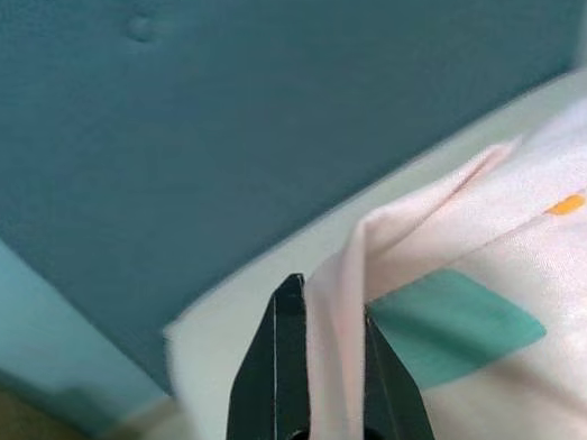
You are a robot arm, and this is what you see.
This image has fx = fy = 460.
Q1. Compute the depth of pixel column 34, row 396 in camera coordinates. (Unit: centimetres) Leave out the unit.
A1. 76.9

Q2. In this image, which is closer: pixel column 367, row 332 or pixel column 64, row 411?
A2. pixel column 367, row 332

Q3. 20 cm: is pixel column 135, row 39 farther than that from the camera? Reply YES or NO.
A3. YES

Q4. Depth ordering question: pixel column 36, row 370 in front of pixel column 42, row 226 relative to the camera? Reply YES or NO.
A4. NO

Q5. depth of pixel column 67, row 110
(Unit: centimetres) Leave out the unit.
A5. 41.7

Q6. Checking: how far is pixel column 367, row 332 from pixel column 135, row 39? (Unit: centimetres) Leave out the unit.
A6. 42.6

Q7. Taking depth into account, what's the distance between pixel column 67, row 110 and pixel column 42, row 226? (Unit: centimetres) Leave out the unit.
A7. 12.1

